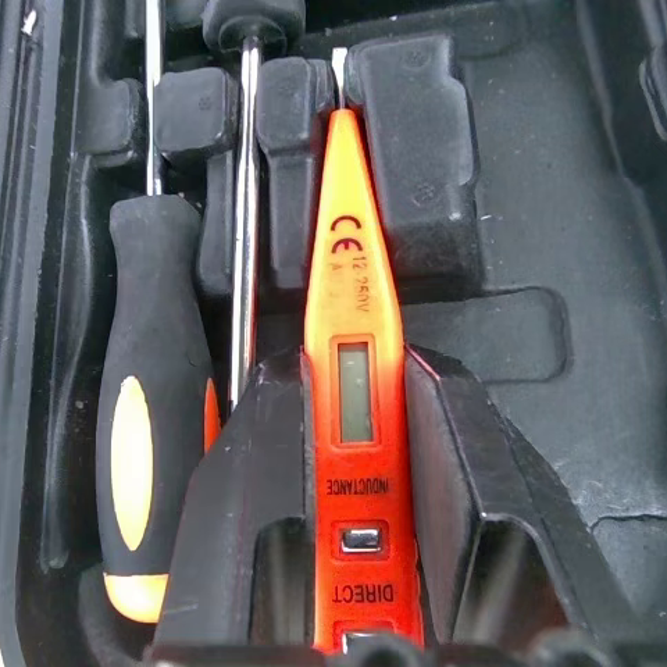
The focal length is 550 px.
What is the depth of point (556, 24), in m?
0.120
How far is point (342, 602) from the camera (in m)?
0.085
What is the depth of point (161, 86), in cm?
12.0
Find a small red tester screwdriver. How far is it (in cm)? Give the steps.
Pixel: (355, 377)
Opposite edges: (304, 351), (403, 348)
Span in pixels = √((403 - 304)² + (351 - 348)²) = 99 px
True span ≈ 1.7 cm
Depth = focal length · true span / span in pixels = 550 · 1.7 / 99 = 9.4 cm
